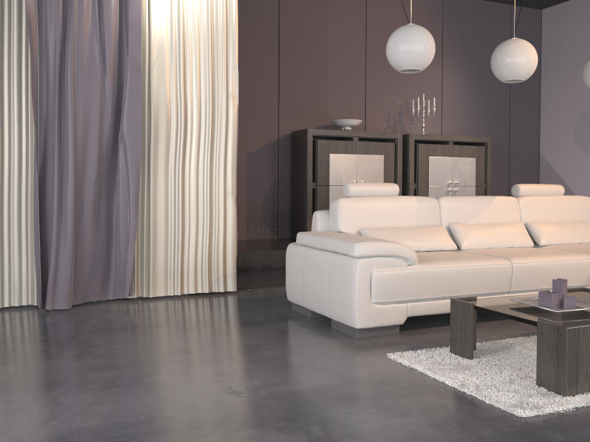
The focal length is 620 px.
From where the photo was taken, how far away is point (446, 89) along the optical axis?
694 cm

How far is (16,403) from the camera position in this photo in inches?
92.6

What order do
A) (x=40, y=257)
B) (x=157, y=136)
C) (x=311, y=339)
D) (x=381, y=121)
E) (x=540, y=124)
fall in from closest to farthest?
(x=311, y=339), (x=40, y=257), (x=157, y=136), (x=381, y=121), (x=540, y=124)

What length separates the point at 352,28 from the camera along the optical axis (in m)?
6.40

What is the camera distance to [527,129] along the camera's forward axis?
748 cm

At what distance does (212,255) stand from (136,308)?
776mm

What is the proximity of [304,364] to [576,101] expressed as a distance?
5620mm

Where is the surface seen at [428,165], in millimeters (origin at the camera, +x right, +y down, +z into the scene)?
(1386, -578, 6392)

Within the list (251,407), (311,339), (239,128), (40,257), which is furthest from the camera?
(239,128)

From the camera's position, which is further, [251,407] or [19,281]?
[19,281]

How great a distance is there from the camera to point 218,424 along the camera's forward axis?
2165 millimetres

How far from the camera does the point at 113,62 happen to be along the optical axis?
4187 mm

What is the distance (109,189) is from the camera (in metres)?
4.31

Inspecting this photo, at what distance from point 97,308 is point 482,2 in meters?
5.53

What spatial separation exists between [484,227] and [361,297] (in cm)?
148

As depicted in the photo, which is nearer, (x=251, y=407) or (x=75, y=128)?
(x=251, y=407)

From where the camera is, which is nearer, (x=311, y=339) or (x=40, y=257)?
(x=311, y=339)

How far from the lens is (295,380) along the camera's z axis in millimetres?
2656

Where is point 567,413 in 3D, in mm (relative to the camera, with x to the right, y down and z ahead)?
(998, 707, 2297)

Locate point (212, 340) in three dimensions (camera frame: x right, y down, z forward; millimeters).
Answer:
(-443, 640, 3318)

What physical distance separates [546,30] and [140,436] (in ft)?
23.3

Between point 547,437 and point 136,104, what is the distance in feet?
10.7

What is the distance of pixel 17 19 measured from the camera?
4031 mm
